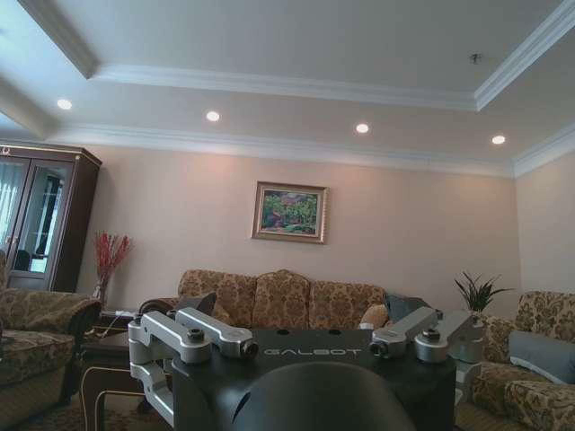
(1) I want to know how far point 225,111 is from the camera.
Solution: In this image, the depth of point 225,111 is roughly 348 centimeters.
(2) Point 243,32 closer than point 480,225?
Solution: Yes
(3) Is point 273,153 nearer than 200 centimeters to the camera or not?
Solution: No
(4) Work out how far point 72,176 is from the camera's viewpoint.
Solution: From the viewpoint of this photo, point 72,176 is 347 centimeters away.
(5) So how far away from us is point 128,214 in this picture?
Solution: Relative to the camera, point 128,214 sits at a depth of 383 centimeters.
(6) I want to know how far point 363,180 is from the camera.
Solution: The photo places point 363,180 at a depth of 397 centimeters.
